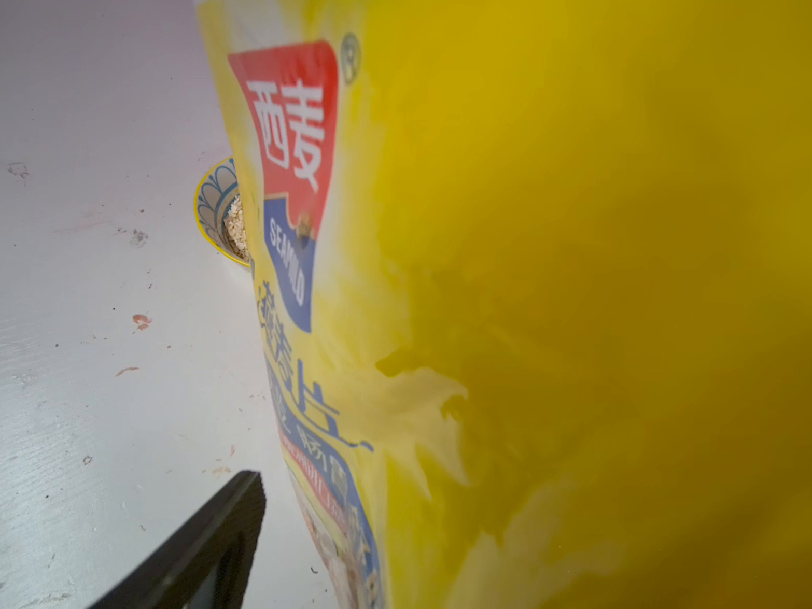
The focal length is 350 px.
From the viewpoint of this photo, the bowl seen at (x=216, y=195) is 0.272 meters away.
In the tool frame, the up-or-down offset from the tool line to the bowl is 0.029 meters up.
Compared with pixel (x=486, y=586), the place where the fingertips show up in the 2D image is higher.
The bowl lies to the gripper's left.
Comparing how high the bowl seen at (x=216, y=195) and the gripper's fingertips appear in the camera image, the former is higher.
